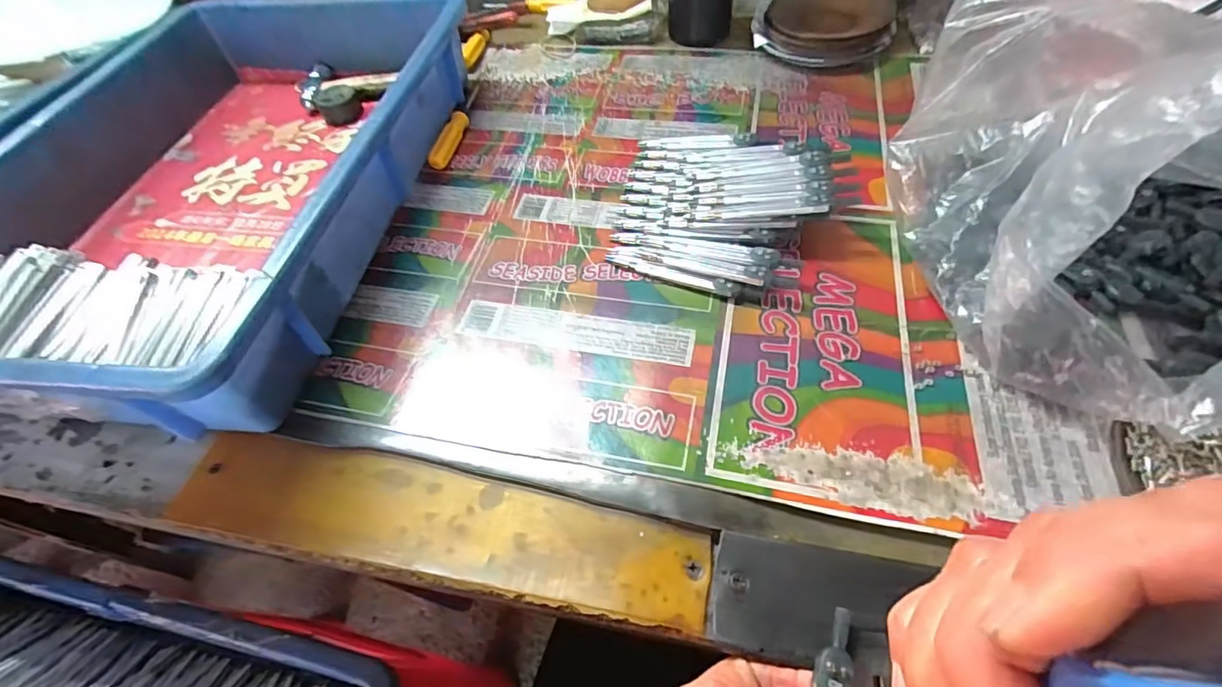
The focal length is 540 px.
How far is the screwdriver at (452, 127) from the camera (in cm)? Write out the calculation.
Edges: (472, 94), (431, 169)
Real span across the line of sight ≈ 7.8 cm
Span in the image = √((472 − 431)² + (169 − 94)²) = 85 px
Depth = focal length × real span ÷ span in the image = 540 × 7.8 ÷ 85 = 49.6 cm
